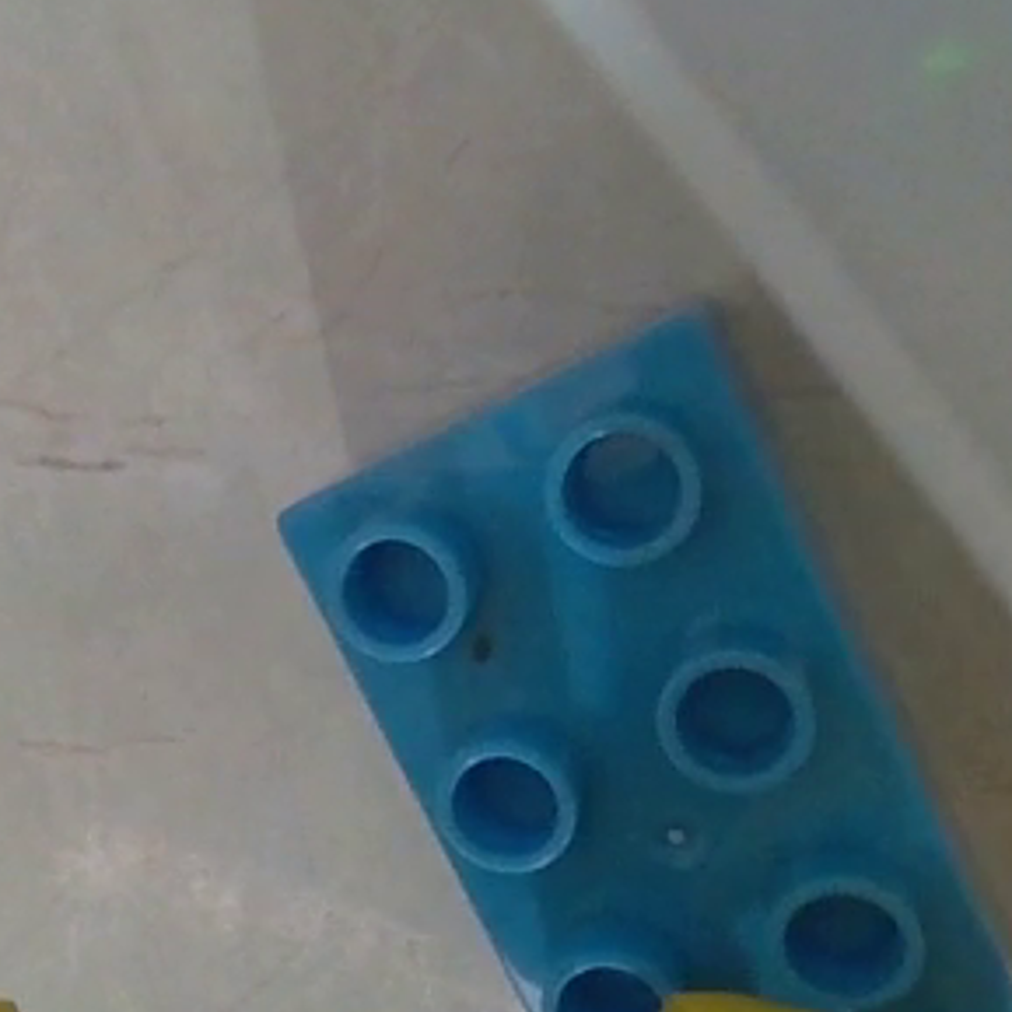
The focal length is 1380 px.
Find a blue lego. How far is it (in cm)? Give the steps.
Location: (604, 660)
Edge pixels: (465, 885), (881, 691)
Size in the image = √((881 − 465)² + (885 − 691)²) = 459 px
Physical size ≈ 3.1 cm
Depth = focal length × physical size ÷ size in the image = 1380 × 3.1 ÷ 459 = 9.3 cm
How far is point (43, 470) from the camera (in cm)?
12.2
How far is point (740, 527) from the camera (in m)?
0.087
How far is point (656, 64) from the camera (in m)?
0.099
